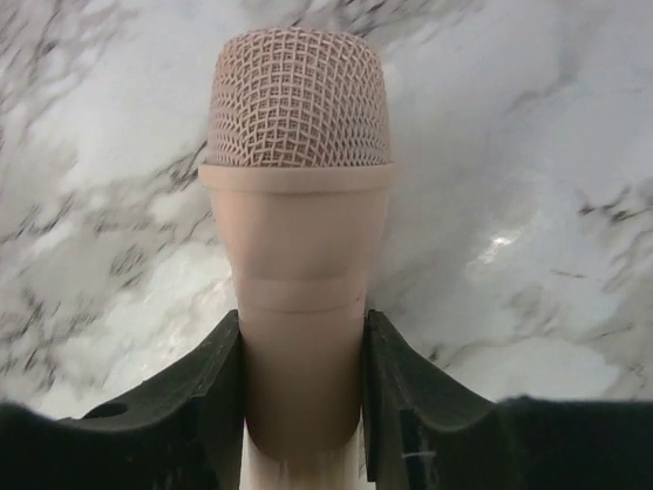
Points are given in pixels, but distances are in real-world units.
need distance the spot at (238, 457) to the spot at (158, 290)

They're about 0.073 meters apart.

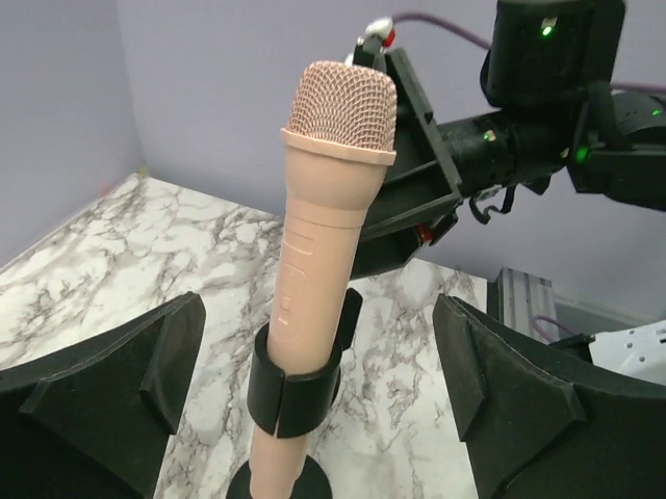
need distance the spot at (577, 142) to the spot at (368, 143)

They're about 0.190 meters apart.

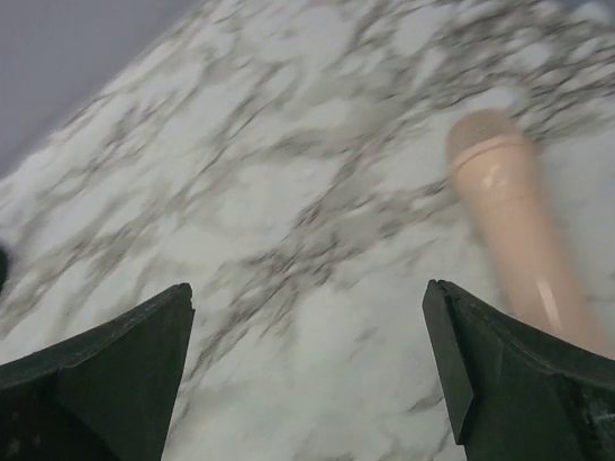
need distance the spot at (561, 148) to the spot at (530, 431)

They're about 0.232 meters apart.

